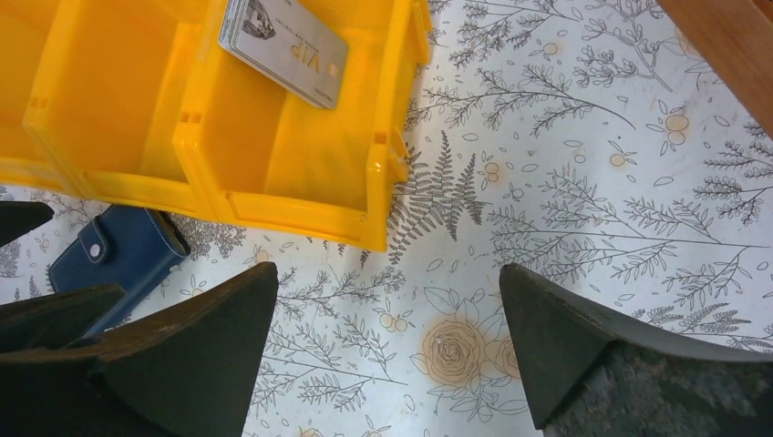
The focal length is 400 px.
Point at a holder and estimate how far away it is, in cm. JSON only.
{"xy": [118, 250], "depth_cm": 30.1}
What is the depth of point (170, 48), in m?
0.339
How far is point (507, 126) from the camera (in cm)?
27.0
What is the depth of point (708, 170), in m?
0.239
